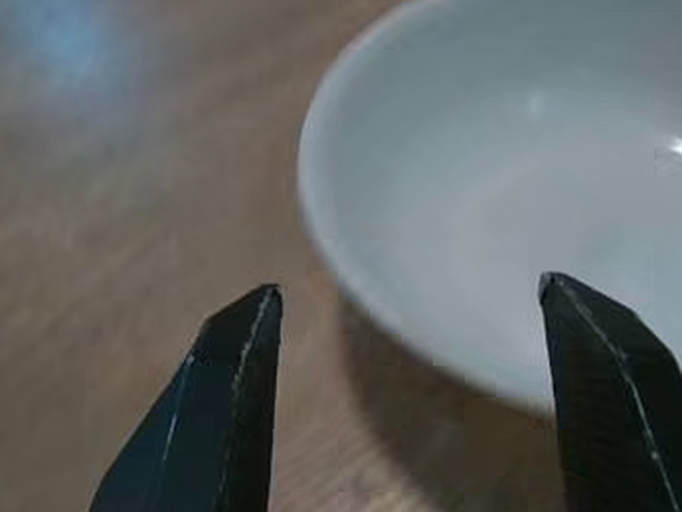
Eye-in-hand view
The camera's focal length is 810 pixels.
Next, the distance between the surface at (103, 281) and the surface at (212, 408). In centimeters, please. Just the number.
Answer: 15.9
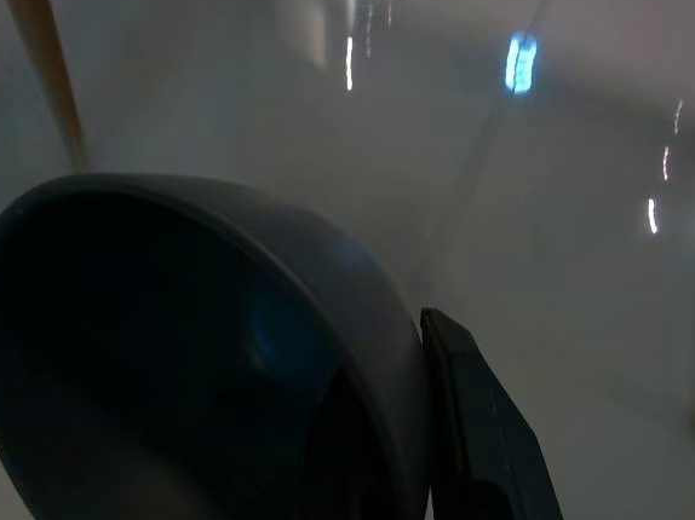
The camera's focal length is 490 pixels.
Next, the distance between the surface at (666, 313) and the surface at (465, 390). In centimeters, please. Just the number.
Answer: 91.4
